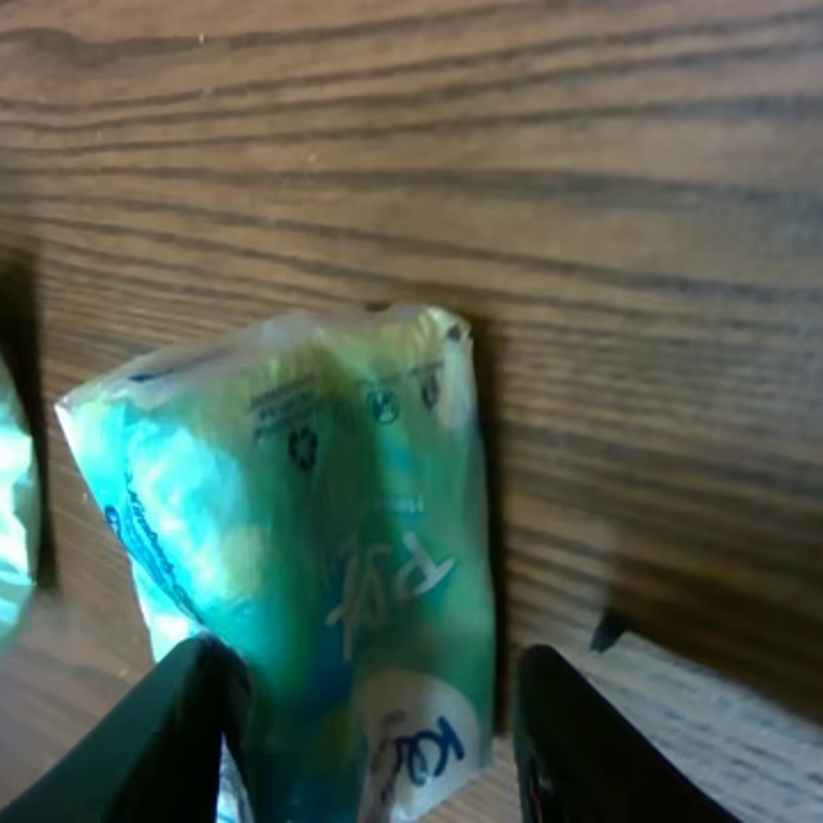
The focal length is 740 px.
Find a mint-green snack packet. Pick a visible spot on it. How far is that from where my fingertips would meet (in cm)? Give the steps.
Where the fingertips would meet: pixel (384, 680), depth: about 9.5 cm
Mint-green snack packet: pixel (280, 449), depth: about 8.0 cm
Ahead = object depth - fingertip depth = 8.0 - 9.5 = -1.5 cm
Right of the fingertips: about -1.1 cm
Down from the fingertips: about -3.0 cm
Straight-line distance = sqrt(ahead^2 + right^2 + down^2) = sqrt((-1.5)^2 + (-1.1)^2 + (-3.0)^2) = 3.5 cm
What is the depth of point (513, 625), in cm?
11.6
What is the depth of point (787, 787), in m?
0.094
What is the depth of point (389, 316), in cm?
10.0
